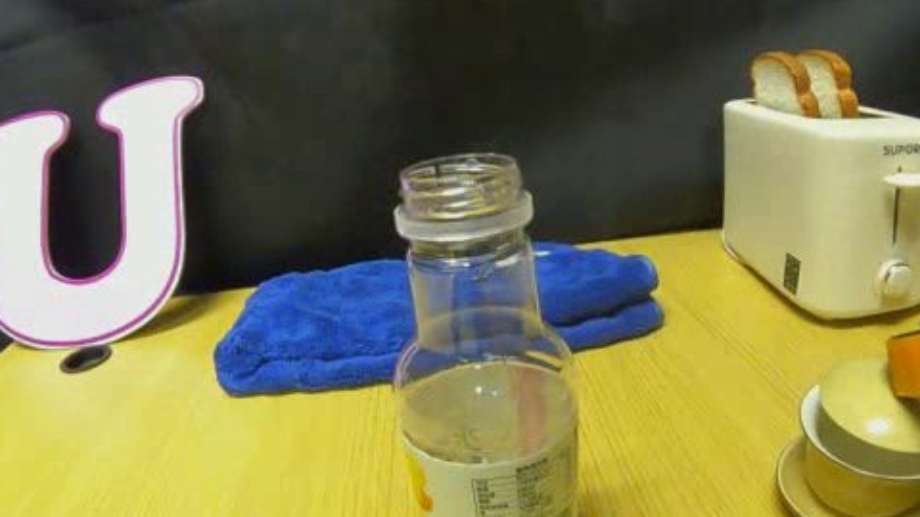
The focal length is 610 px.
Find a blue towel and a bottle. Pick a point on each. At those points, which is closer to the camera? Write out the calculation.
Blue towel: at (319, 336), depth ≈ 43.1 cm
Bottle: at (487, 408), depth ≈ 17.0 cm
Comparison: 17.0 < 43.1
Closer: bottle
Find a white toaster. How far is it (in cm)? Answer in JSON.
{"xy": [828, 179], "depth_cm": 35.2}
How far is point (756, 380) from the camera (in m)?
0.342
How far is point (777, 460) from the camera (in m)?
0.269
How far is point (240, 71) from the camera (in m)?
0.522
